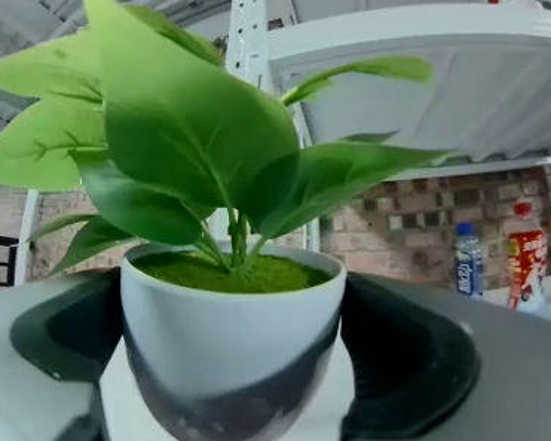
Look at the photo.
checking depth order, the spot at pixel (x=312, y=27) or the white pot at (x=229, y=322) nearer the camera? The white pot at (x=229, y=322)
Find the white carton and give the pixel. Not in view
